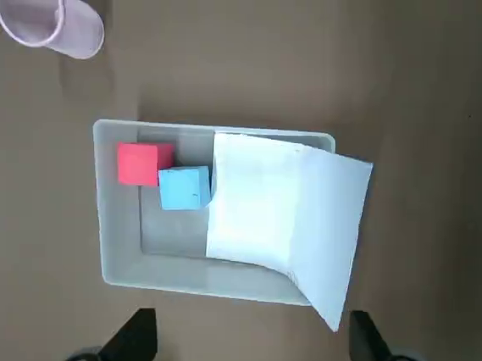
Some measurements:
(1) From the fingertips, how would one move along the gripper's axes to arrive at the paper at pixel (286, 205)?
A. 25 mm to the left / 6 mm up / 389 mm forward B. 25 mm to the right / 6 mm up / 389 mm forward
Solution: B
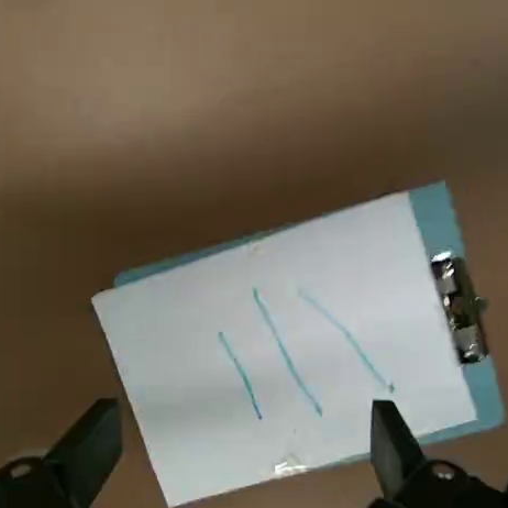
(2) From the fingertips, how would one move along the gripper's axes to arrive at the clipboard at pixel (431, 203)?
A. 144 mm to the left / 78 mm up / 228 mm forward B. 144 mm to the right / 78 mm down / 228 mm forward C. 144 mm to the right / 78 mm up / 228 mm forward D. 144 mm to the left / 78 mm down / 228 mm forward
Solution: C
